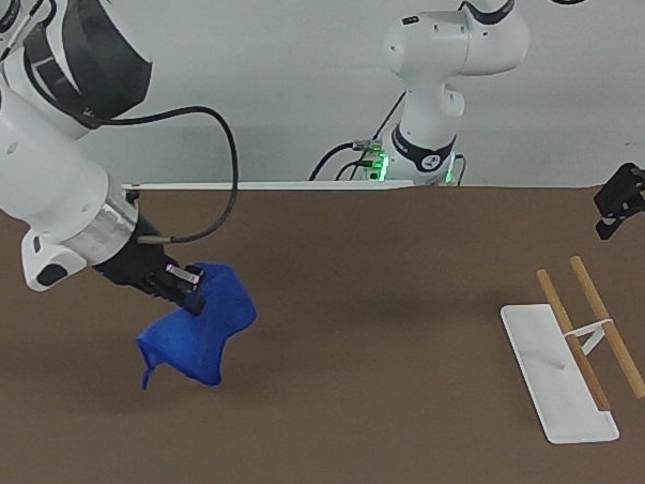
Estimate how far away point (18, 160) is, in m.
0.52
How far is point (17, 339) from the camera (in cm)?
104.4
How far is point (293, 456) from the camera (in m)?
0.94
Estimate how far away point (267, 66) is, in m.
1.75
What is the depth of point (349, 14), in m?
1.63
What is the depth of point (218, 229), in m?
1.18
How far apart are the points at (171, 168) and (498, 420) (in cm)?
133.3
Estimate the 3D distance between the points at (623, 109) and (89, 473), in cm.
184.5
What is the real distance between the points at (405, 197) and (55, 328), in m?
0.69
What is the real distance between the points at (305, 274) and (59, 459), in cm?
50.5
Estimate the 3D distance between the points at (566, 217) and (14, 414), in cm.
102.8
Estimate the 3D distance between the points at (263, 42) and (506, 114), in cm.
75.9
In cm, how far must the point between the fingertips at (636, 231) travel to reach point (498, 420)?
33.0
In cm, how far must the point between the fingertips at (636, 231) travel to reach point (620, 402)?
33.5
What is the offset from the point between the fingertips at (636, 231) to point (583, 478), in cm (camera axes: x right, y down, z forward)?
2.0, 32.6, 15.1
